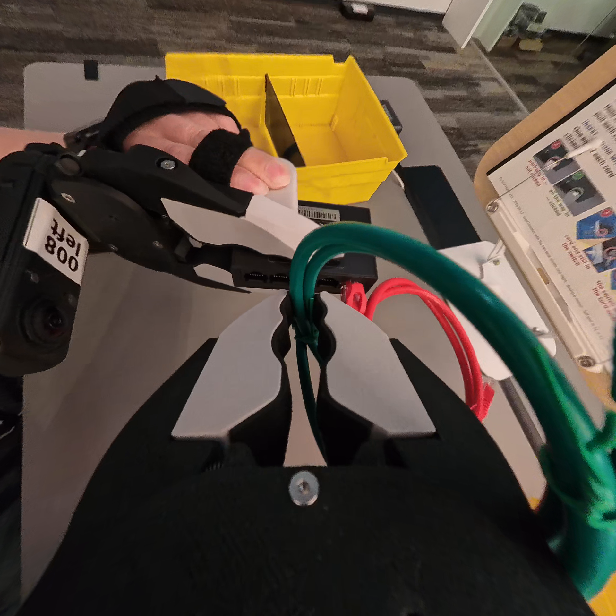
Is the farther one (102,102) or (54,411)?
(102,102)

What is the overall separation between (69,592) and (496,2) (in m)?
3.94

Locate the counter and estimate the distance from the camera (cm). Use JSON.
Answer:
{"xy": [133, 333], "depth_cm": 31.0}

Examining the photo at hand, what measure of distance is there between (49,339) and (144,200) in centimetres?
8.0

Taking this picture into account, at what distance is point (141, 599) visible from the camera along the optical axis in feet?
0.12

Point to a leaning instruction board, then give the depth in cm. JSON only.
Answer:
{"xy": [550, 233], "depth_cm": 28.1}

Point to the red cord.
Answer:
(457, 339)

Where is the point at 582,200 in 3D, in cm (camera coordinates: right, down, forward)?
(27.8, -10.9, 26.2)

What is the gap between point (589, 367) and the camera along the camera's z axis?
257mm

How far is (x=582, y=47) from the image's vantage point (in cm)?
296.9

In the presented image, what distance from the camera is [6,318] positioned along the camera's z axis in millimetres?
104

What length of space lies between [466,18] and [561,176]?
337.8 centimetres

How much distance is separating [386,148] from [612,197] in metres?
0.26

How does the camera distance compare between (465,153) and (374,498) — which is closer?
(374,498)

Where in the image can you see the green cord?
(301, 320)

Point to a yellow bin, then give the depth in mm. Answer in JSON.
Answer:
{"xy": [350, 173], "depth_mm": 361}

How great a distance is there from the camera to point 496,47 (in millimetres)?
2591

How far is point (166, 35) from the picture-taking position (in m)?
1.60

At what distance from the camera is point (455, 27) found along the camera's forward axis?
2402 millimetres

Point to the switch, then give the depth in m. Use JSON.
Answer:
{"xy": [275, 269], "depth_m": 0.143}

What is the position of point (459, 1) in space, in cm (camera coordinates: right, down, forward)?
(136.3, -275.9, 232.8)

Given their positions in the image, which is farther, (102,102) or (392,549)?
(102,102)

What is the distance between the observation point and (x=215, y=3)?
182.6 cm
